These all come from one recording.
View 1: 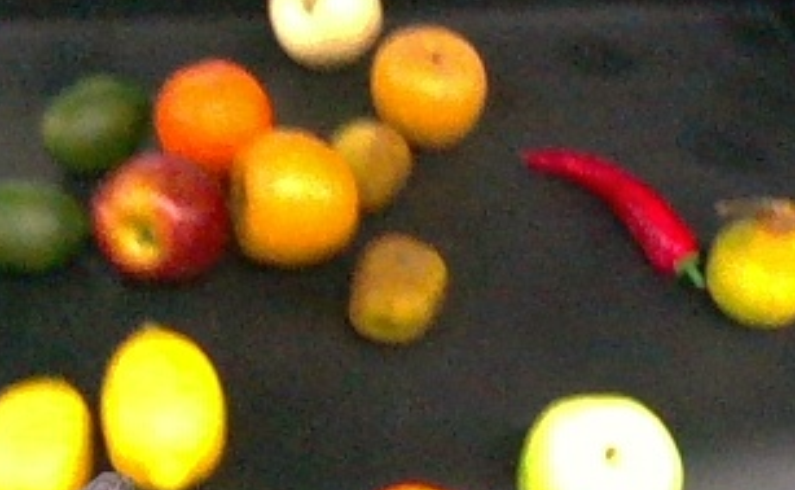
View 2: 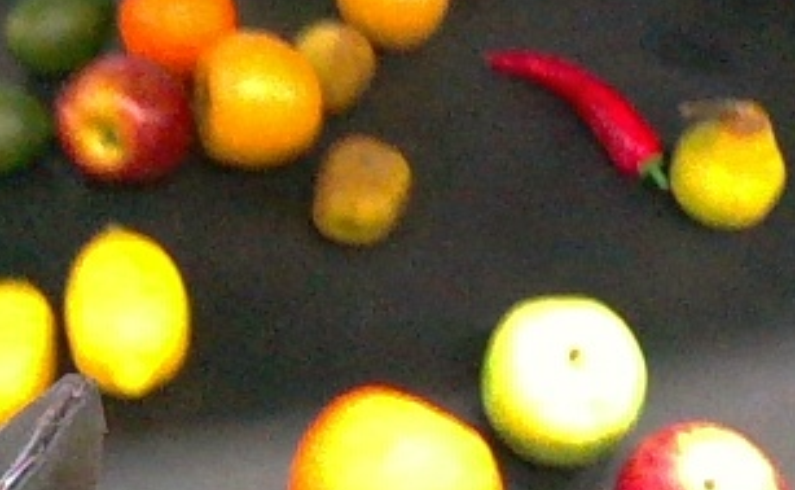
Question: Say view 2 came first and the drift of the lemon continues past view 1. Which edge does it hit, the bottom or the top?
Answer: the bottom

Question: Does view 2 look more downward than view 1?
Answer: yes

